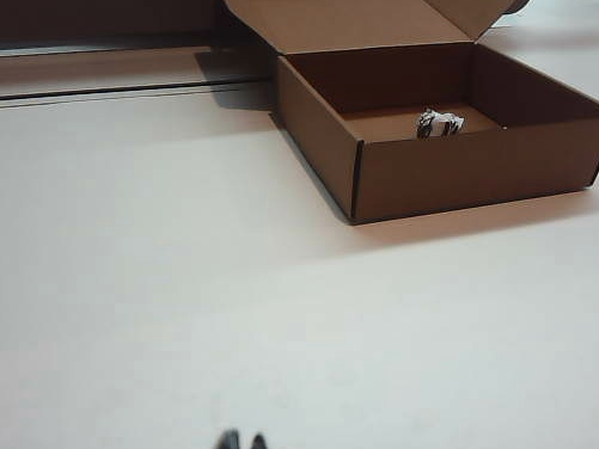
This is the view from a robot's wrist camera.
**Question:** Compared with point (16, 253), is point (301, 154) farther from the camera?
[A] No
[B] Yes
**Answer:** B

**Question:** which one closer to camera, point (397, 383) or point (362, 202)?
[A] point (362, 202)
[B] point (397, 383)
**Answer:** B

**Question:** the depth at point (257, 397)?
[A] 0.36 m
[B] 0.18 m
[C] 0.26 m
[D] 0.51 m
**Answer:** C

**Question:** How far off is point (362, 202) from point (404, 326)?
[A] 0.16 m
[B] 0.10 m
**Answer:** B

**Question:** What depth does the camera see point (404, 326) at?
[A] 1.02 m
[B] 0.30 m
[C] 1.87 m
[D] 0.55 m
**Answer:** B

